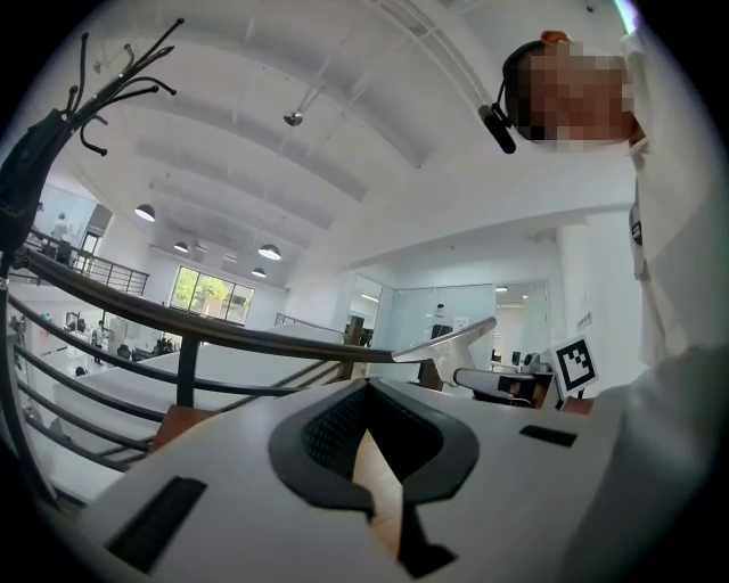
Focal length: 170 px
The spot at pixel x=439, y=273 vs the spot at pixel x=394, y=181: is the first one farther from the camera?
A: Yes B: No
A: Yes
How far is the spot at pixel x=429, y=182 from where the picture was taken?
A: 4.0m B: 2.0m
B: 2.0m
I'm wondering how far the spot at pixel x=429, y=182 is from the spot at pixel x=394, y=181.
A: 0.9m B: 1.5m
A: 0.9m
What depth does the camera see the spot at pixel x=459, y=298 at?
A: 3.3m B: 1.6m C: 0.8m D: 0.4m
A: 3.3m
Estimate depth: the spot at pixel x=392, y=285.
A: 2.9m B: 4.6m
B: 4.6m
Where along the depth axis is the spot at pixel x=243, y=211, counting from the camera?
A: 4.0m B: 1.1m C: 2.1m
A: 4.0m
